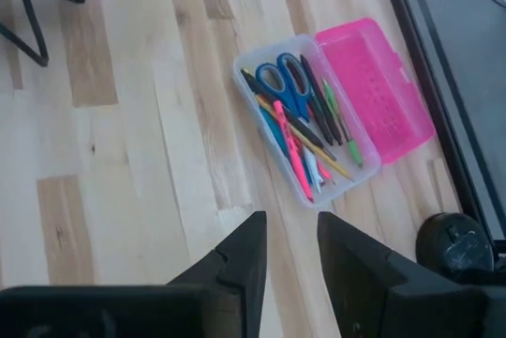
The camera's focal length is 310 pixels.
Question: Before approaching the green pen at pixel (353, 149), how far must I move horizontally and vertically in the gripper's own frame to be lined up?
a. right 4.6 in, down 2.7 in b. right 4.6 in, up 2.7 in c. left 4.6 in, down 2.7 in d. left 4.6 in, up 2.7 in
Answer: a

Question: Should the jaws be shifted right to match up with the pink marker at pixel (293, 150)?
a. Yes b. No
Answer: a

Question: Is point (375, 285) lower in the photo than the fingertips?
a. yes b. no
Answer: a

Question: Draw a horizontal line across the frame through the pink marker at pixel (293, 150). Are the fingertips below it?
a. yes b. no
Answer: a

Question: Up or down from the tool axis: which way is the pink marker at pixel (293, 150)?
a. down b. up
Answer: a

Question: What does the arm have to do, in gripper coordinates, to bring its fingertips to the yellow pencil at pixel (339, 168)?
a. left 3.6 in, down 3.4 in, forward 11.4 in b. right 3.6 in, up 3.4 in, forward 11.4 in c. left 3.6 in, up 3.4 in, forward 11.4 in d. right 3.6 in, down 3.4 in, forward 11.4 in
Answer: d

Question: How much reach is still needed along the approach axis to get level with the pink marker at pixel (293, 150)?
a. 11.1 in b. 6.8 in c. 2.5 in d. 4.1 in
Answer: a

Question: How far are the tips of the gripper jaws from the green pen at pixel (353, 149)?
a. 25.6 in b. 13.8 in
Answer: b

